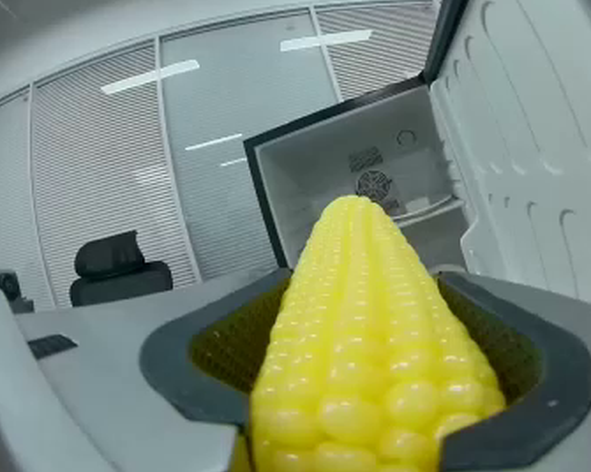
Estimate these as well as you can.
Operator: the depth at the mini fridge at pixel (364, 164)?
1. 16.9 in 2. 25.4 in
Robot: 2
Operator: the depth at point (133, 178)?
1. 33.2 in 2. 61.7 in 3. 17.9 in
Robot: 2
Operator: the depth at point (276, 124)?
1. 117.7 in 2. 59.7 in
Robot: 2
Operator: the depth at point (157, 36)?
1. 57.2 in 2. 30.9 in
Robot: 1
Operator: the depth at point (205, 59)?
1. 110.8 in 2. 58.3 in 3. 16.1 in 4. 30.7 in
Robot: 2
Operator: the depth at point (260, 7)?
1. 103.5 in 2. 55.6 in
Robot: 2
